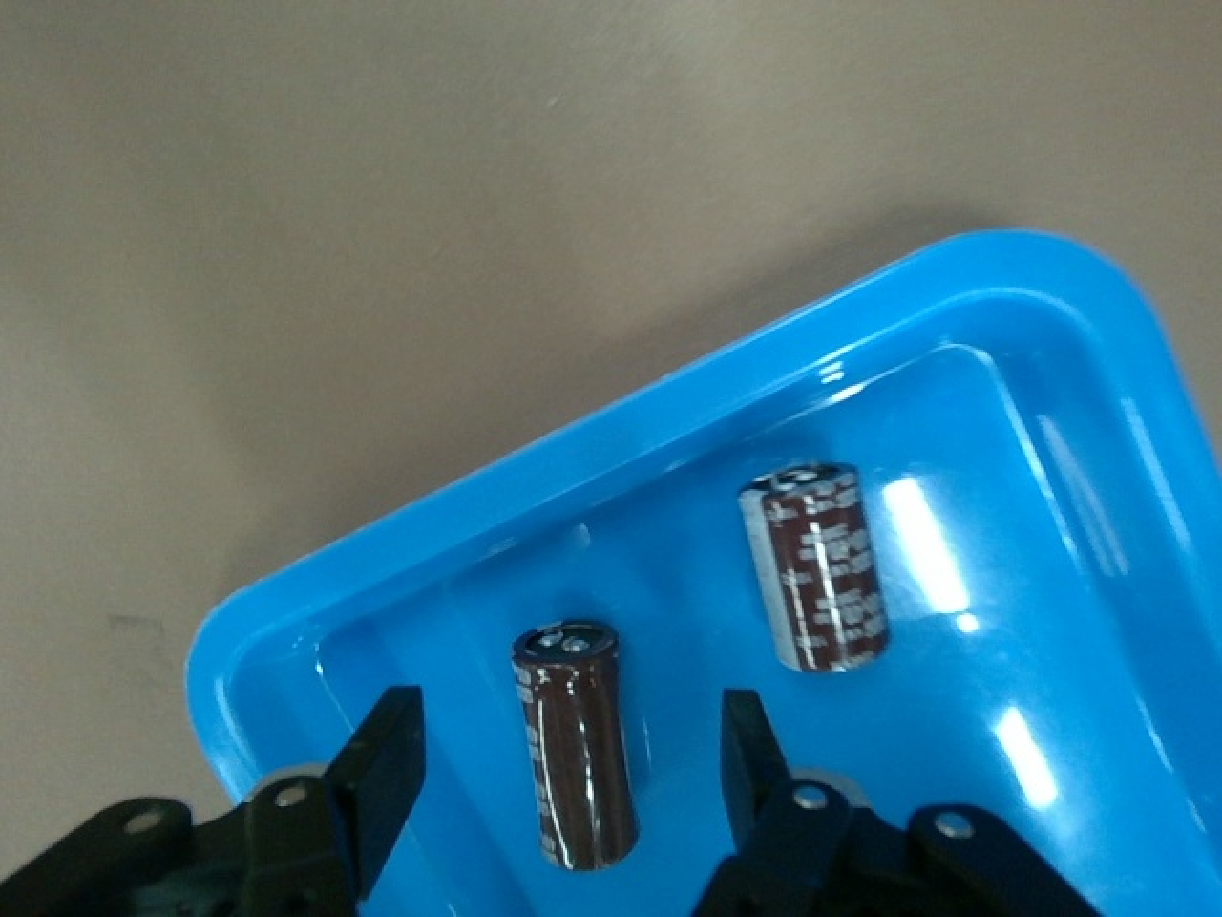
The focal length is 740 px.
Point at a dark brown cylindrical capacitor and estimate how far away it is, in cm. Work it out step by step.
Location: (566, 663)
Edges: (563, 624), (588, 871)
Apparent size = √((588 − 563)² + (871 − 624)²) = 248 px
Real size ≈ 6.6 cm
Distance from the camera = focal length × real size ÷ apparent size = 740 × 6.6 ÷ 248 = 19.7 cm
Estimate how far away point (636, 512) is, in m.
0.207
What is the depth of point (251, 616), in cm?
19.7
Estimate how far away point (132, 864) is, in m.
0.096
